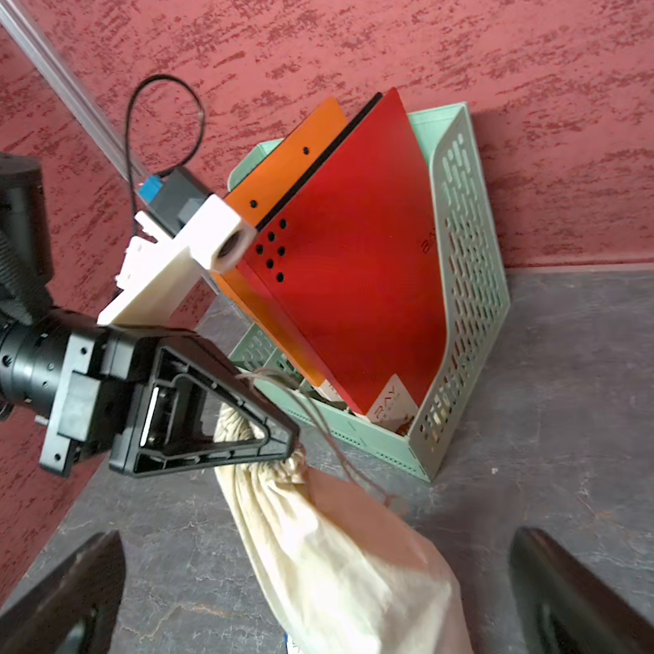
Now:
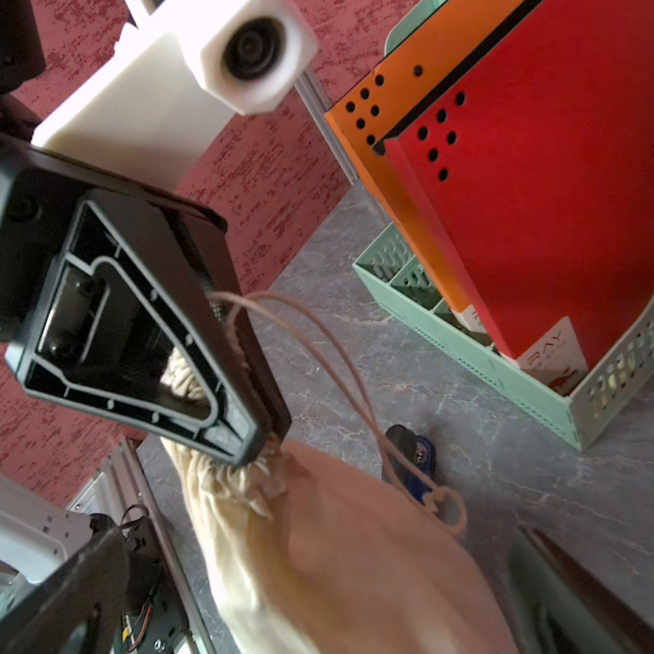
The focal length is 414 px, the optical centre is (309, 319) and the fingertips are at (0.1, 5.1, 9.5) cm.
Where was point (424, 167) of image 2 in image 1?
[265, 274]
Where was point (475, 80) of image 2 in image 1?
[292, 210]
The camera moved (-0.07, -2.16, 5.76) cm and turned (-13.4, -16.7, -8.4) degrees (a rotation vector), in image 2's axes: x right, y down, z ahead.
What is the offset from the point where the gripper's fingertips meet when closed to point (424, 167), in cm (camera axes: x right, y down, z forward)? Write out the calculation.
In image 1: (265, 274)
Lens distortion: small
Without the rotation = (265, 274) rotated by (13.4, 16.7, 8.4) degrees = (403, 173)
Parallax in x = 403 - 424 = -21 px
Pixels from centre = 403 - 309 = 94 px
Depth = (focal length * move right - pixels from centre * move ahead) / parallax = (414 * (-0.07) - 94 * 5.76) / (-21) = (-28.98 - 541.44) / (-21) = -570.42 / (-21) = 27.2 cm
Right of the camera ≈ 7.5 cm
Down from the camera ≈ -9.3 cm
Offset = (right, down, depth) - fingertips = (7.5, -9.3, 27.2) - (0.1, 5.1, 9.5) = (7.4, -14.4, 17.7) cm
Between the fingers? no
